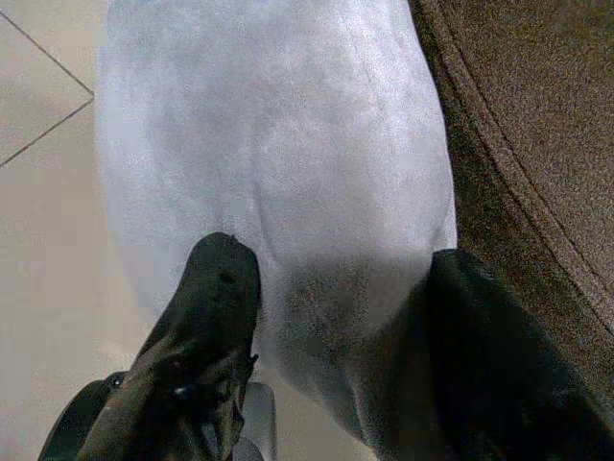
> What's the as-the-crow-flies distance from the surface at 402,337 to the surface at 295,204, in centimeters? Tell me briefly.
That's roughly 3.4 centimeters.
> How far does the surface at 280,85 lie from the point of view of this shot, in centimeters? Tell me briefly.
Its depth is about 8.1 centimeters.
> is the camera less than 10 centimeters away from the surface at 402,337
Yes
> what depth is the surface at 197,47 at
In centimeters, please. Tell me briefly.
Its depth is about 9.3 centimeters.
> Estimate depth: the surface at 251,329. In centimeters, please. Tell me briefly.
Its depth is about 7.4 centimeters.
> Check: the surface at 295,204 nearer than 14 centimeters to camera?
Yes
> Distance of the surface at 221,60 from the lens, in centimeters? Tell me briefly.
8.8 centimeters.
